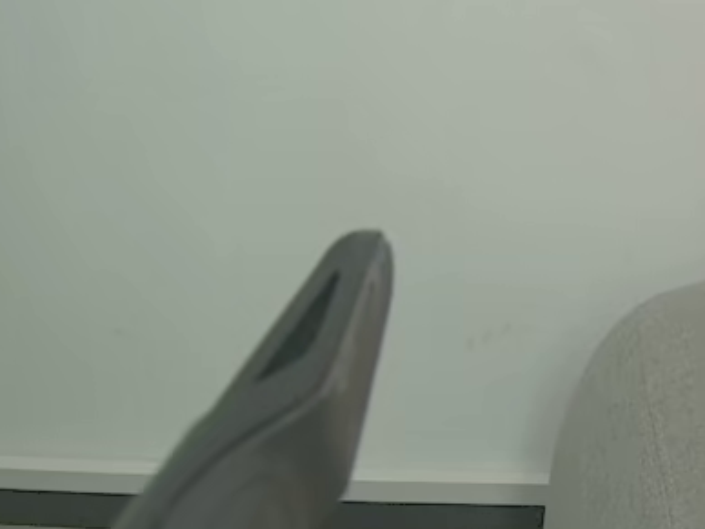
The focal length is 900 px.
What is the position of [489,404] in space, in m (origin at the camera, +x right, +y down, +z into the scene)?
(0.112, 0.116, 0.739)

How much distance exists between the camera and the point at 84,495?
84.2 cm

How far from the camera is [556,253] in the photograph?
66.5 cm

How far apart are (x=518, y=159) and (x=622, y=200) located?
0.09m

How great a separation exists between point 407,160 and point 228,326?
20.4 centimetres

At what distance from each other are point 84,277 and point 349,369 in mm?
685

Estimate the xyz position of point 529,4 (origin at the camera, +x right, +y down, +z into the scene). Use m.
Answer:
(0.117, -0.178, 0.585)

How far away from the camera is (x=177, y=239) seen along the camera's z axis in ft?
2.36

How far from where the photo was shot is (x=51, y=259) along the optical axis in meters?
0.74

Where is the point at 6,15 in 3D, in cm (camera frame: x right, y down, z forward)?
(-23.3, -17.2, 66.4)

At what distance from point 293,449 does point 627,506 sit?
0.34 meters

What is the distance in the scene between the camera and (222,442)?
3.27 inches

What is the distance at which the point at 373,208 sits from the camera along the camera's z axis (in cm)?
67.4

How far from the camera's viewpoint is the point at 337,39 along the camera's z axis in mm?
624

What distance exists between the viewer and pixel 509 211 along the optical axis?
656 millimetres

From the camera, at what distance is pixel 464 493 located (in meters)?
0.77

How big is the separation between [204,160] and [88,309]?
165 millimetres
